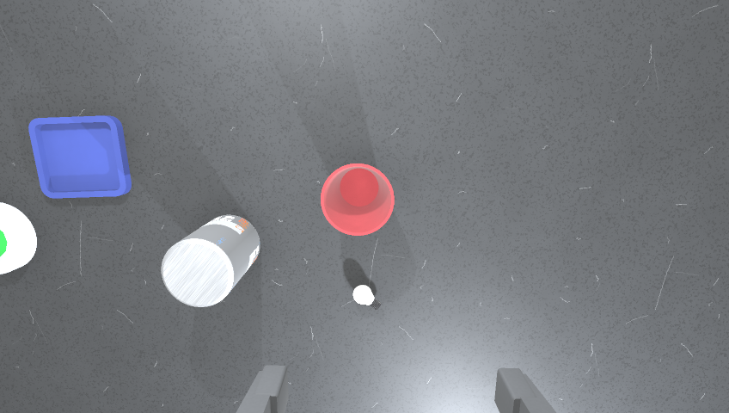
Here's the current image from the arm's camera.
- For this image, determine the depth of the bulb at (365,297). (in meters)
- Along the camera's viewing axis, the bulb at (365,297) is 0.505m out.
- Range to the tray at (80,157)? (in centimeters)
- Along the camera's viewing axis, the tray at (80,157) is 49.2cm out.
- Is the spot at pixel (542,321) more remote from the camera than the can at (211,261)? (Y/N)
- Y
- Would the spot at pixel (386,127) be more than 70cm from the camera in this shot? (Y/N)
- N
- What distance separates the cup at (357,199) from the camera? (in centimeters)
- Seen from the camera, the cup at (357,199) lies at a depth of 49.8cm.
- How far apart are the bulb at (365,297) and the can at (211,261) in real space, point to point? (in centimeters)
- distance from the bulb at (365,297) to the can at (211,261) is roughly 19.3cm
